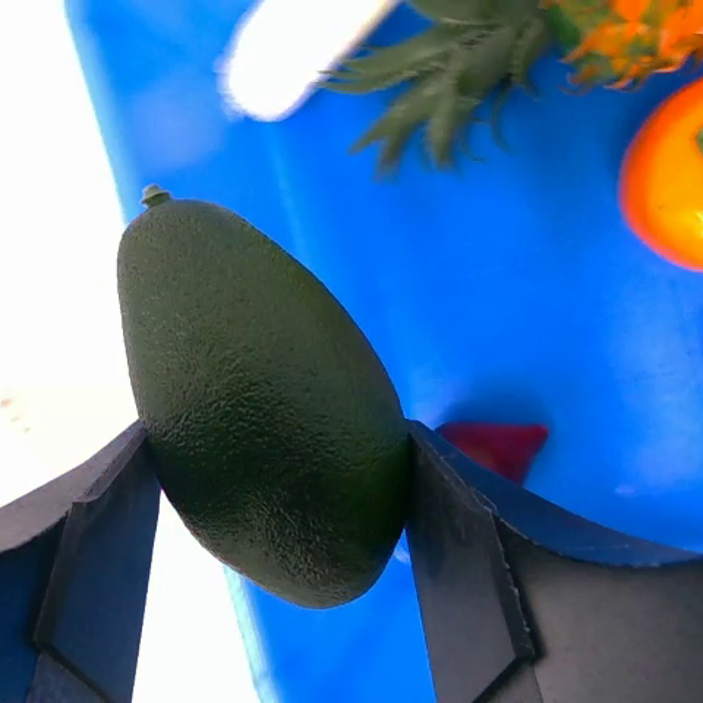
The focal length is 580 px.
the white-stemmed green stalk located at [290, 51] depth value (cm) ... 27.9
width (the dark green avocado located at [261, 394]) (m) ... 0.052
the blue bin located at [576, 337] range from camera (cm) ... 29.0
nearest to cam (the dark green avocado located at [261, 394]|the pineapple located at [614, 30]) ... dark green avocado
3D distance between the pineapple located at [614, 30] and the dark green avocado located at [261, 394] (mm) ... 197
